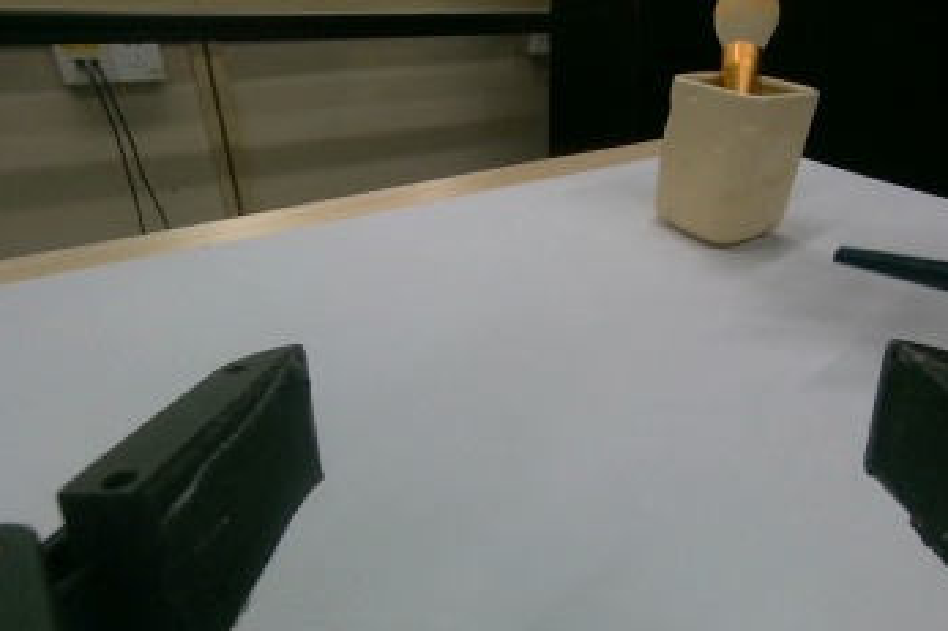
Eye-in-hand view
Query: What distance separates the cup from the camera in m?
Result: 0.397 m
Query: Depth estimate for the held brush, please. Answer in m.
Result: 0.310 m
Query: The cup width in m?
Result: 0.098 m
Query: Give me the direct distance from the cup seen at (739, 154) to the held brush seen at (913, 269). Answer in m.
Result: 0.137 m
